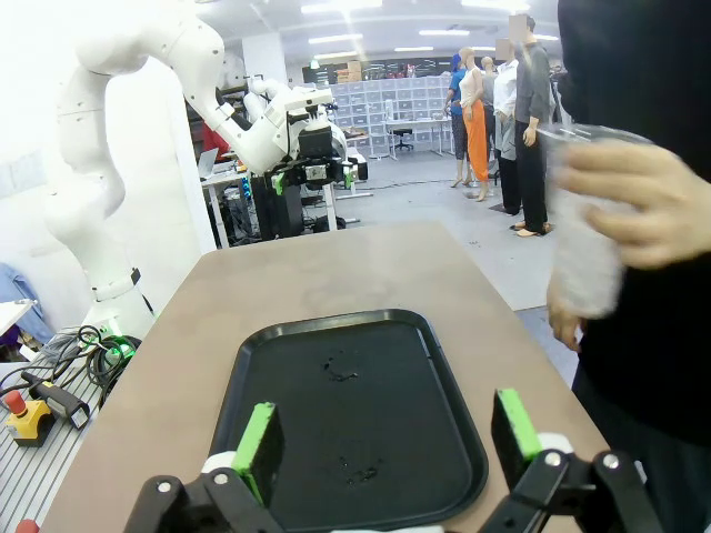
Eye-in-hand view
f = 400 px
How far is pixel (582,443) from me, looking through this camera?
31.1 cm
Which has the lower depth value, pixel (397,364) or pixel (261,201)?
pixel (397,364)
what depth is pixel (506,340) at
48.1 cm
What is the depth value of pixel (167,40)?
57.8 cm
